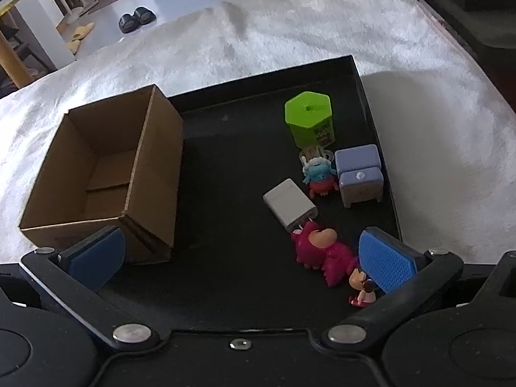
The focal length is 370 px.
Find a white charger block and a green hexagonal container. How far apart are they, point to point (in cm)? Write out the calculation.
White charger block: at (288, 202), depth ~ 33.6 cm
Green hexagonal container: at (308, 118), depth ~ 36.4 cm
Gap across the image ~ 8.3 cm
Depth gap = 36.4 - 33.6 = 2.8 cm
Straight-line distance = sqrt(gap across the image**2 + depth gap**2) = sqrt(8.3**2 + 2.8**2) = 8.8 cm
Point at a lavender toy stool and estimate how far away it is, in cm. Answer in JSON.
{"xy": [358, 180], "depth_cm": 30.5}
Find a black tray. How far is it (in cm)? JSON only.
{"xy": [270, 82], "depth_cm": 46.8}
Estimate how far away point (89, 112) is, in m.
0.44
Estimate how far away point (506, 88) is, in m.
0.46
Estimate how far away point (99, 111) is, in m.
0.44
